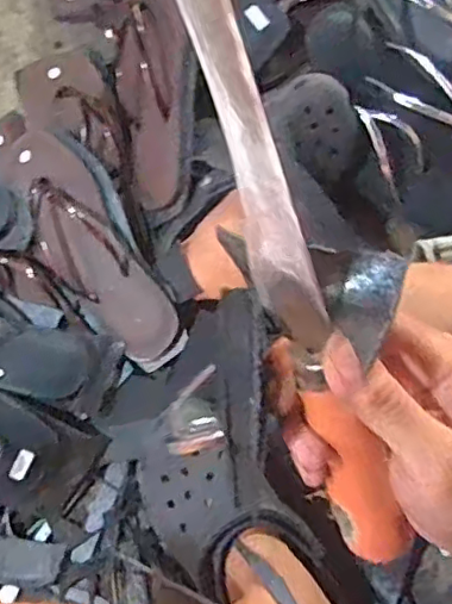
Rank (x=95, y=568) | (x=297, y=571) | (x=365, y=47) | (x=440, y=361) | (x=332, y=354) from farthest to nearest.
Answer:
1. (x=365, y=47)
2. (x=95, y=568)
3. (x=297, y=571)
4. (x=440, y=361)
5. (x=332, y=354)

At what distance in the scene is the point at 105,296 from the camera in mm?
648

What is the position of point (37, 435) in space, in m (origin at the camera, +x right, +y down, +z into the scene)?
(-0.169, 0.119, 0.612)

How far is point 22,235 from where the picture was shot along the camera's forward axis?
67.2 centimetres

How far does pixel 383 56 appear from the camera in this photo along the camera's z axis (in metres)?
0.665

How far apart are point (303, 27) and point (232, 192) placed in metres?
0.201

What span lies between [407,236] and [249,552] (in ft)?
1.193

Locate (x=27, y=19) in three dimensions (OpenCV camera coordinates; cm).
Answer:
(-24.2, -34.5, 81.1)

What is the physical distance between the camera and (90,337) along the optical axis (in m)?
0.645

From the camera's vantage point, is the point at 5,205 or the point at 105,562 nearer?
the point at 105,562

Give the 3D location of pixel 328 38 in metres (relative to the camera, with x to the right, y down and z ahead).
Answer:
(0.102, -0.261, 0.666)

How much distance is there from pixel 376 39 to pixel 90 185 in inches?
12.46

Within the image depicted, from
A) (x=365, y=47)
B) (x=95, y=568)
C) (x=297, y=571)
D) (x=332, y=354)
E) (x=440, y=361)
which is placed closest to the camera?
(x=332, y=354)

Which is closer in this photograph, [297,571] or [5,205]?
[297,571]

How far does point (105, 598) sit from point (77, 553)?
0.147 ft

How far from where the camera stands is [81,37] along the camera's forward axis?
757 mm

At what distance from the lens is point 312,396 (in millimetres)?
276

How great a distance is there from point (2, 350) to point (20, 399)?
4.7 centimetres

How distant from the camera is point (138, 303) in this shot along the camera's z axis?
25.63 inches

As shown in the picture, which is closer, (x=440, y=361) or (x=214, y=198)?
(x=440, y=361)

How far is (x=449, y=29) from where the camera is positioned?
64.0cm

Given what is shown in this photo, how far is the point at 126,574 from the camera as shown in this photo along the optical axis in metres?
0.606

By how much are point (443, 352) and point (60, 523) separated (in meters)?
0.456
